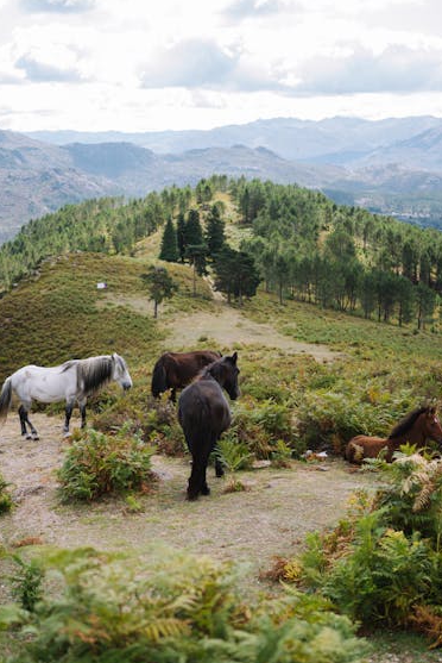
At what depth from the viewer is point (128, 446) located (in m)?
12.0

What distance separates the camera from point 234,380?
42.3ft

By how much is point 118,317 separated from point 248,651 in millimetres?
64122

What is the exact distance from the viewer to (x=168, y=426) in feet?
50.5

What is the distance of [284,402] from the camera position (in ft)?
56.1

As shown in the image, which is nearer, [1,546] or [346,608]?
[346,608]

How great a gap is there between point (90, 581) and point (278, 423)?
1129 cm

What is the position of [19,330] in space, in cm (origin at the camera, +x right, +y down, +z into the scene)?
(-2173, -10, 6318)

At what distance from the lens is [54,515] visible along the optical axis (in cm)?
1034

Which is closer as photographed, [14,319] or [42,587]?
[42,587]

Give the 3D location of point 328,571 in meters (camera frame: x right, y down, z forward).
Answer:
(1.31, 2.93, 7.13)

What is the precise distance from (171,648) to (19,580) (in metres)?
3.55

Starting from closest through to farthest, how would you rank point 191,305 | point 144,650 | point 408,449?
1. point 144,650
2. point 408,449
3. point 191,305

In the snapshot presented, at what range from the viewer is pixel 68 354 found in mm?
55536

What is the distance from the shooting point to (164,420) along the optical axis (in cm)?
1605

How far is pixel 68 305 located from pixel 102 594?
68.5 meters

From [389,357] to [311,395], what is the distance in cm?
2691

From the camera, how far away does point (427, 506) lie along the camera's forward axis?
7.52 m

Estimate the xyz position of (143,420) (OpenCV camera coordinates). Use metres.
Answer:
(-2.17, 2.49, 16.30)

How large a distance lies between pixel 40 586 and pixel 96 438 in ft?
15.7

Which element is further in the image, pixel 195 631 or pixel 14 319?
pixel 14 319

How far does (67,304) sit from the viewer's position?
7012cm

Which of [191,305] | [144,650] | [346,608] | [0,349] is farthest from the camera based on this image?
[191,305]
